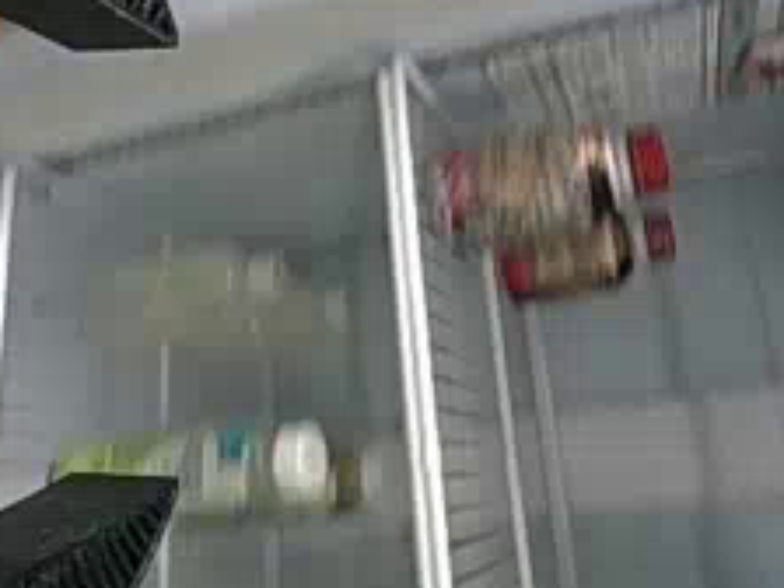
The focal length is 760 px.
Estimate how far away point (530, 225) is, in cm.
42.1
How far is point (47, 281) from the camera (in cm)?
52.1
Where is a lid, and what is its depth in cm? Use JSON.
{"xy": [299, 449], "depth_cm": 45.5}
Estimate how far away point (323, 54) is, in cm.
44.1
